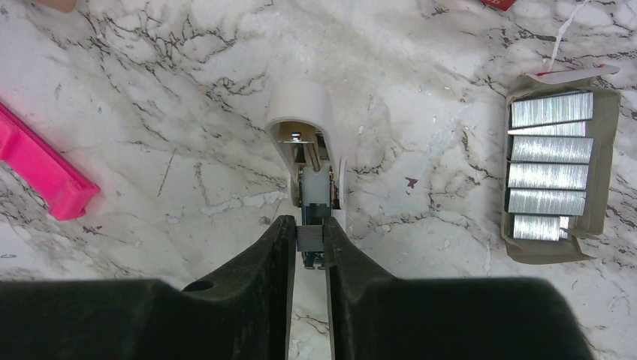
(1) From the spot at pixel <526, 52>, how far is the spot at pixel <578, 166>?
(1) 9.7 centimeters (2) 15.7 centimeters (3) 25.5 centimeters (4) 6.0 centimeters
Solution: 4
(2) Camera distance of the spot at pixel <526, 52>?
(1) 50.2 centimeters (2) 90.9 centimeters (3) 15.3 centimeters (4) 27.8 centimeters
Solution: 3
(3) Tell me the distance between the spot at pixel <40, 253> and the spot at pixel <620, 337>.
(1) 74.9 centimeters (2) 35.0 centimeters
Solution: 2
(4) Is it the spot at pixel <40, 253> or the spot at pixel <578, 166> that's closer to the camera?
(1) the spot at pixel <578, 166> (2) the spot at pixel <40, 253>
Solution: 1
